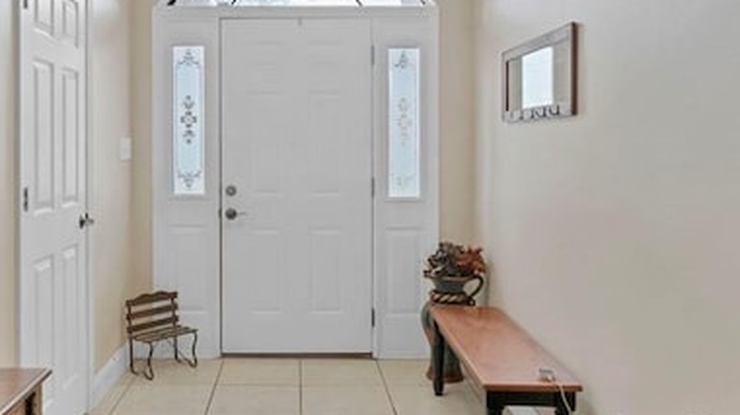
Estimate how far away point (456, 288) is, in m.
3.834
